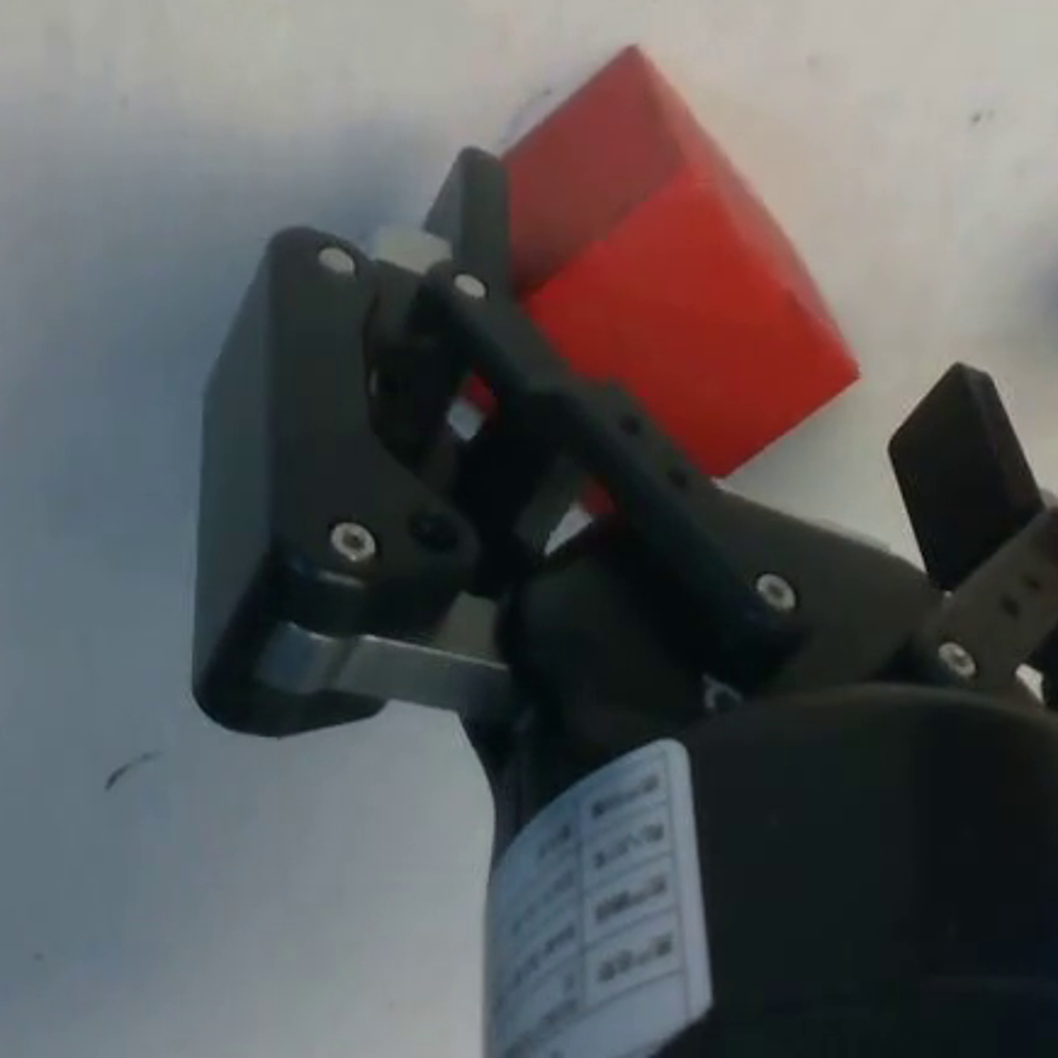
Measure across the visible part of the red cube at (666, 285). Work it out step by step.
Real size ~ 6.8 cm
Opposite edges: (542, 120), (779, 435)
Apparent size = sqrt((779 - 542)**2 + (435 - 120)**2) = 394 px
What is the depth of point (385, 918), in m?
0.381
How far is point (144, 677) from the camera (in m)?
0.320
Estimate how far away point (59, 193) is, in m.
0.252
